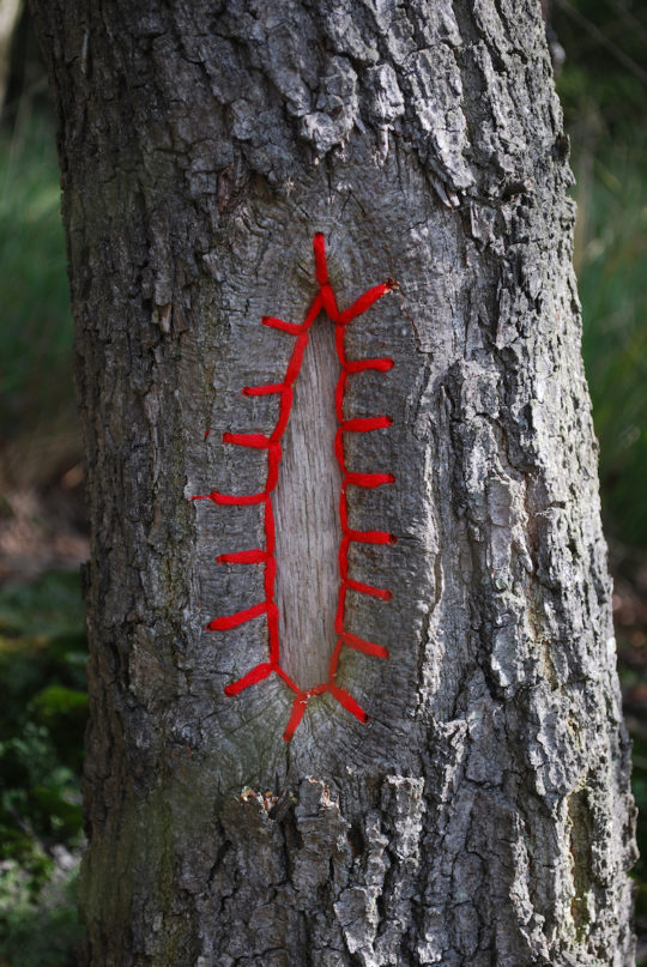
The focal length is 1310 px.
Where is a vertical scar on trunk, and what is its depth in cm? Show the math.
Position in the image: (310, 506)
Edge pixels: (289, 739), (321, 236)
Apparent size = sqrt((321 - 289)^2 + (739 - 236)^2) = 504 px
Actual size ≈ 33.9 cm
Depth = focal length * actual size / apparent size = 1310 * 33.9 / 504 = 88.1 cm
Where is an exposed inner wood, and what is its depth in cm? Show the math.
Position in the image: (308, 517)
Edge pixels: (304, 686), (322, 315)
Apparent size = sqrt((322 - 304)^2 + (686 - 315)^2) = 371 px
Actual size ≈ 25.1 cm
Depth = focal length * actual size / apparent size = 1310 * 25.1 / 371 = 88.6 cm
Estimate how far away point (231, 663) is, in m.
0.87
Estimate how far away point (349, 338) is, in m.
0.85
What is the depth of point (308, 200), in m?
0.82
